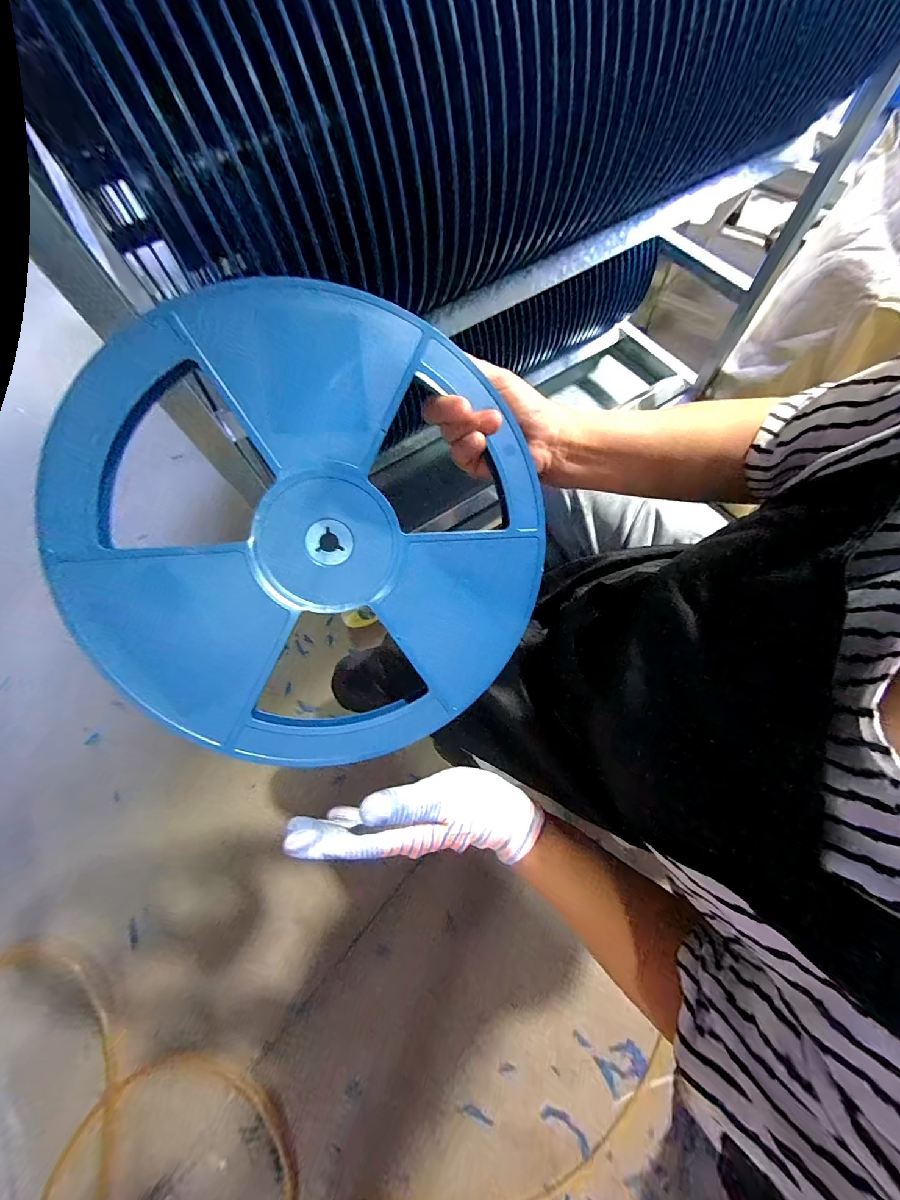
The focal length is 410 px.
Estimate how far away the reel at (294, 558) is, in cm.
28.5
